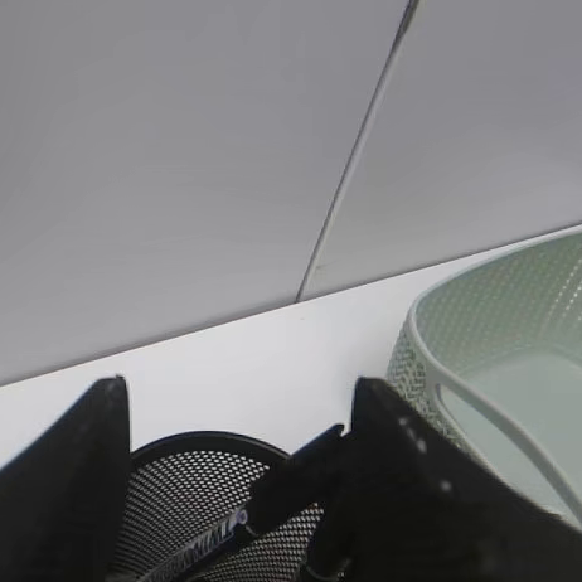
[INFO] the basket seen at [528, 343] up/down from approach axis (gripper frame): Down 11.8 centimetres
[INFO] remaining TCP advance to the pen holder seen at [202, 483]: 5.8 centimetres
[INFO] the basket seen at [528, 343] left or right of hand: Right
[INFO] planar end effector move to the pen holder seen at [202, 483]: Left 1.0 centimetres / down 6.1 centimetres
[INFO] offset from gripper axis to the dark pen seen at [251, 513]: Right 0.5 centimetres / down 6.3 centimetres
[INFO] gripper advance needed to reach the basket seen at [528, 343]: 25.4 centimetres
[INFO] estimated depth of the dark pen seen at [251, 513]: 18.7 centimetres
